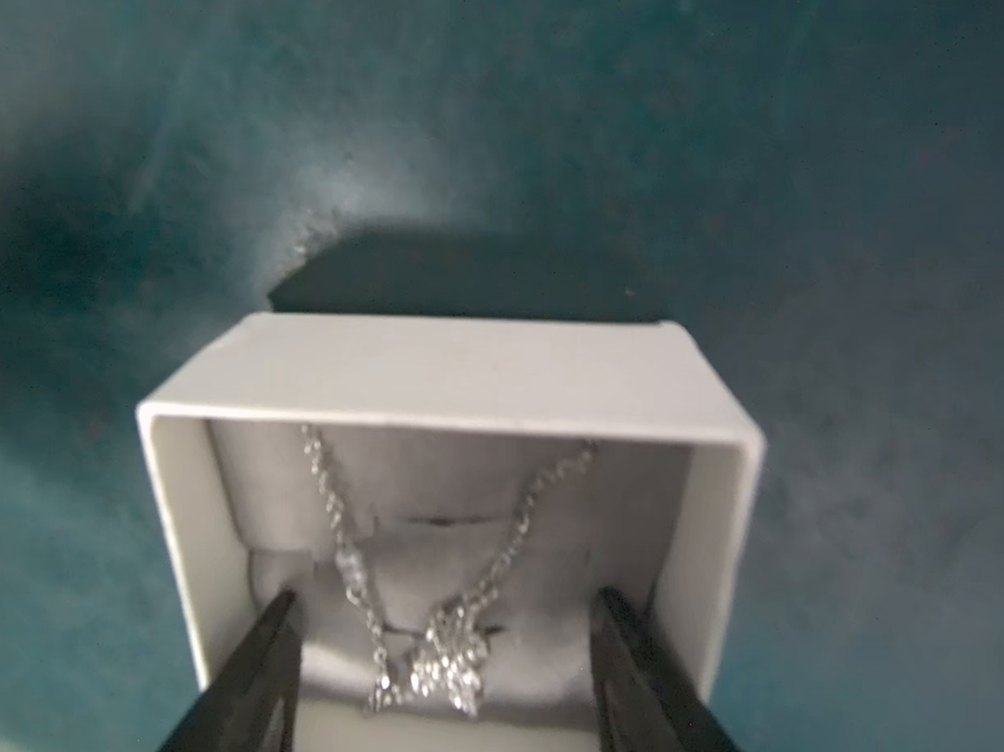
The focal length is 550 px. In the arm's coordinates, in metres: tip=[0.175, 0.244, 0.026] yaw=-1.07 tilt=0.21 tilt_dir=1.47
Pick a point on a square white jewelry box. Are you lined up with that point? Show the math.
Square white jewelry box: pixel (558, 380)
Where the gripper would land: (440, 621)
Error right in the picture: about 0.016 m
Error up in the picture: about 0.048 m
Picture right, in the arm's axes = (cos(yaw), sin(yaw)) = (cos(-1.07), sin(-1.07)) = (0.480, -0.877)
Picture up, in the arm's axes = (-sin(yaw), cos(yaw)) = (0.877, 0.480)
Move = error right * picture right + error up * picture up = 0.016 * (0.480, -0.877) + 0.048 * (0.877, 0.480) = (0.050, 0.009) m
New position = tip + move = (0.175, 0.244) + (0.050, 0.009) = (0.225, 0.253) m
Distance to move = sqrt(0.050^2 + 0.009^2) = 0.051 m
Lined up (within 0.02 m)? 0.051 >= 0.02, so no
